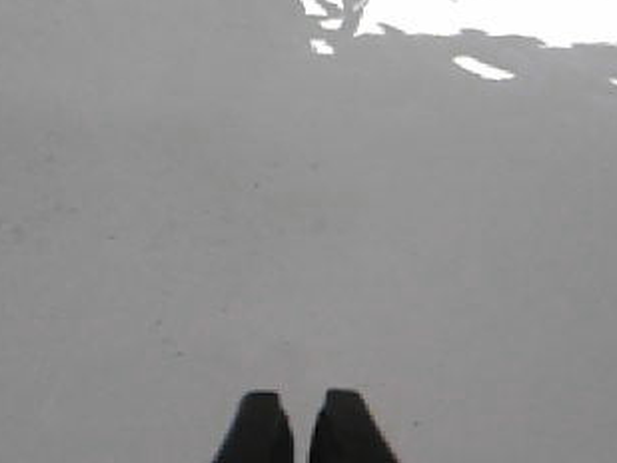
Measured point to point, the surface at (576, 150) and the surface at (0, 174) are 10.0 cm apart.
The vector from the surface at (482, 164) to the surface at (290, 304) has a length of 4.2 cm.
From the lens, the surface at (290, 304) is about 16.5 cm away.
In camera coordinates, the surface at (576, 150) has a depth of 17.4 cm.
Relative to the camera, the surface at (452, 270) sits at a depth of 16.8 cm.
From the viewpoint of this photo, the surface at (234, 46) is 16.8 cm away.
